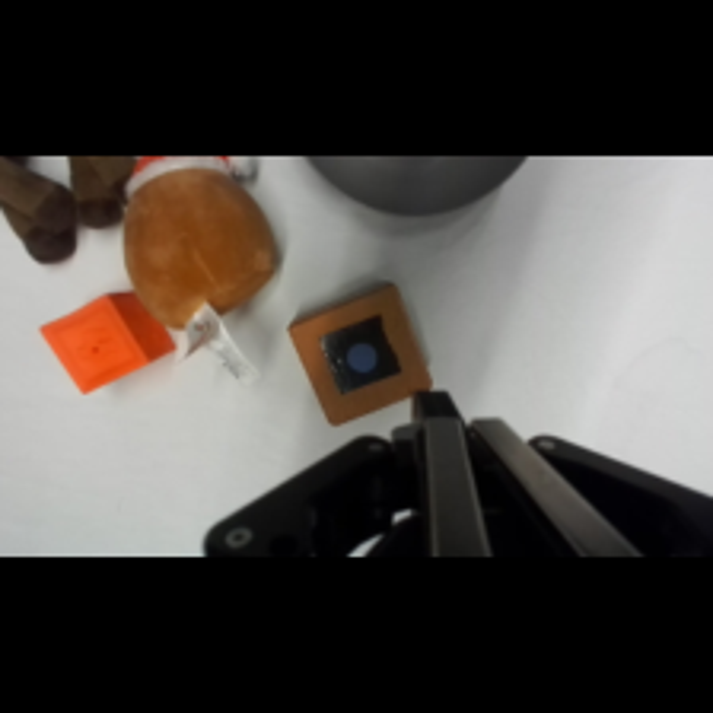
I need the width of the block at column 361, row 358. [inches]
3.3
